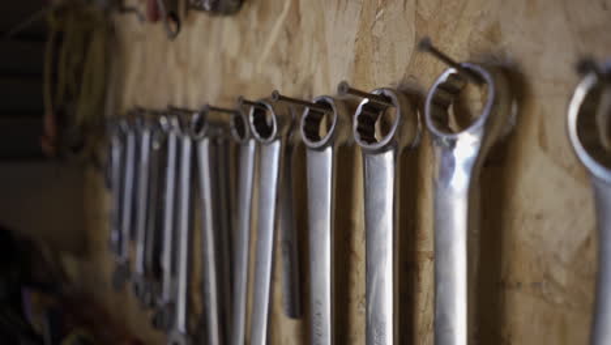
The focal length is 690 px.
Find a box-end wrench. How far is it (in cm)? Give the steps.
Position in the image: (169, 224)
Edges: (163, 328), (171, 114)
Apparent size = √((171 - 163)² + (328 - 114)²) = 214 px
Actual size ≈ 18.5 cm
Depth = focal length × actual size / apparent size = 690 × 18.5 / 214 = 59.6 cm
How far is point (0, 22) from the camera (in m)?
0.765
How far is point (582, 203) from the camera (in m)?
0.355
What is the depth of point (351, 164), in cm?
44.1
